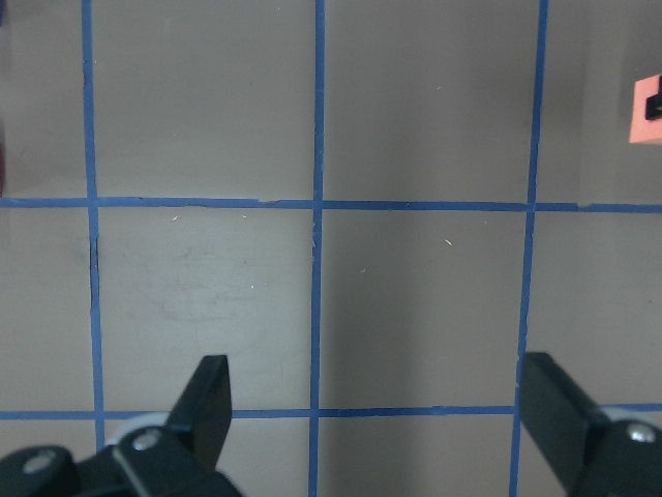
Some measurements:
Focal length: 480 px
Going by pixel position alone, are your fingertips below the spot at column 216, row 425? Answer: No.
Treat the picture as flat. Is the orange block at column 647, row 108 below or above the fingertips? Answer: Above.
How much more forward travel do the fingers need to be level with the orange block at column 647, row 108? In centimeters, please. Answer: About 29.2 cm.
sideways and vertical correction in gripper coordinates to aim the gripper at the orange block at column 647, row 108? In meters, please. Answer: Right 0.249 m; up 0.103 m.
